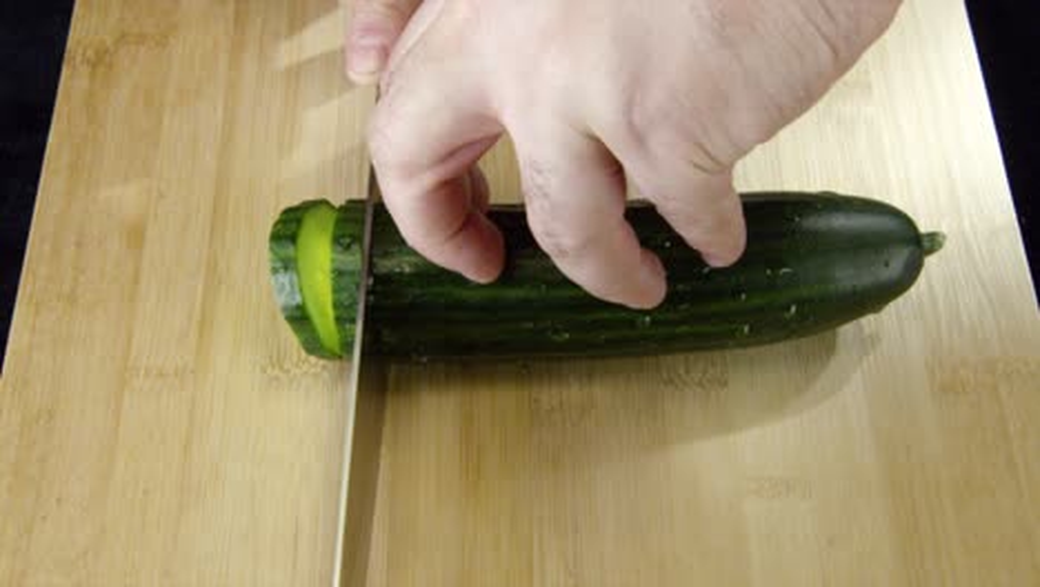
The photo places the cucumber seen at (696, 312) at a depth of 44.5 cm.
Relative to the camera, the cucumber slice seen at (305, 274) sits at a depth of 44.6 cm.
The distance separating the cucumber seen at (696, 312) and the cucumber slice seen at (305, 274) is roughly 12.7 cm.
The estimated depth of the spot at (474, 254) from the camera is 42.2 cm.
In camera coordinates, the spot at (27, 430) has a depth of 46.5 cm.
A string stretched from the spot at (27, 430) to the spot at (474, 254) would measure 16.8 cm.
From the lens, the spot at (994, 499) is about 45.7 cm away.
